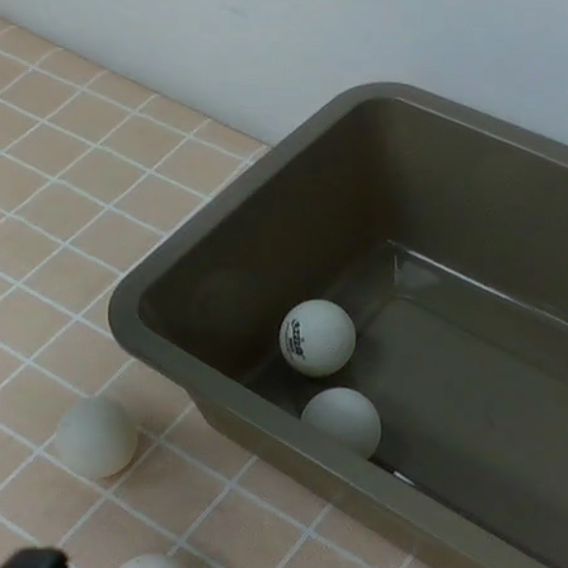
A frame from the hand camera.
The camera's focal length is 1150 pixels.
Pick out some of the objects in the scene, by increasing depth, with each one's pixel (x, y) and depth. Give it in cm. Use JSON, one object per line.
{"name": "white ping pong ball", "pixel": [97, 439], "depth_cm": 55.5}
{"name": "white ping pong ball", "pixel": [347, 416], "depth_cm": 55.8}
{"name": "white ping pong ball", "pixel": [317, 337], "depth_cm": 58.8}

